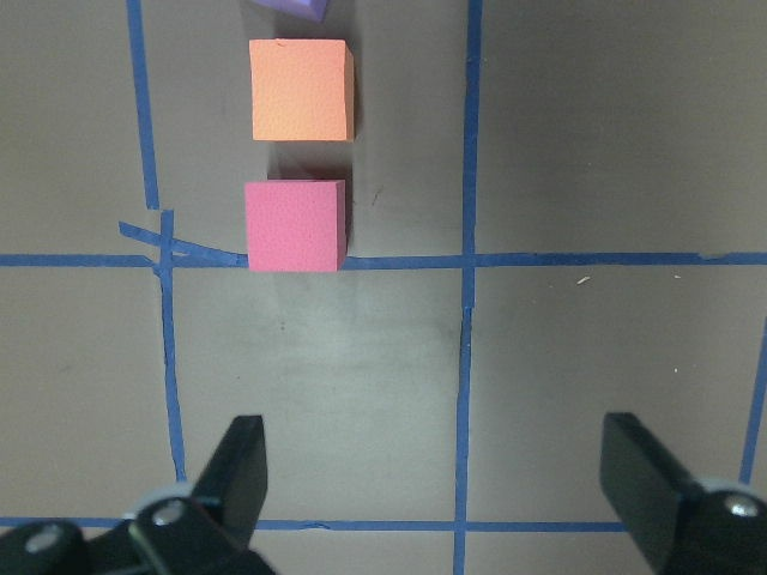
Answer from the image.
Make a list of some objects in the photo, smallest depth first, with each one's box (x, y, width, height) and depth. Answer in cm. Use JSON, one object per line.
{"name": "orange cube", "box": [249, 40, 105, 101], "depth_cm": 34.7}
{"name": "pink cube", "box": [244, 180, 102, 92], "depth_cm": 37.1}

